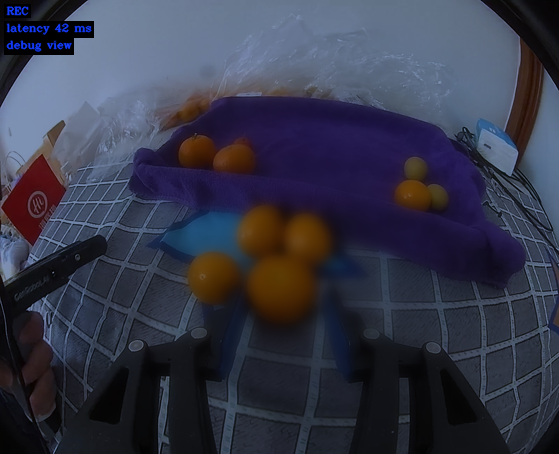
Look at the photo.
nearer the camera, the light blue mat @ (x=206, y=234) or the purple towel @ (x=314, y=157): the light blue mat
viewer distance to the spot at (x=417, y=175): 0.177 m
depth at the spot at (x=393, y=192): 0.178 m
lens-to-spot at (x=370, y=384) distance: 0.051 m
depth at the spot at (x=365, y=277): 0.138 m
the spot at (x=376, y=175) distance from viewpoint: 0.195 m
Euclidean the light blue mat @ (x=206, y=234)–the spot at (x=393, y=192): 0.168 m
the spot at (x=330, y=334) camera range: 0.092 m
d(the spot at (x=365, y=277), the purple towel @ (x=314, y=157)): 0.138 m
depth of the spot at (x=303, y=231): 0.132 m
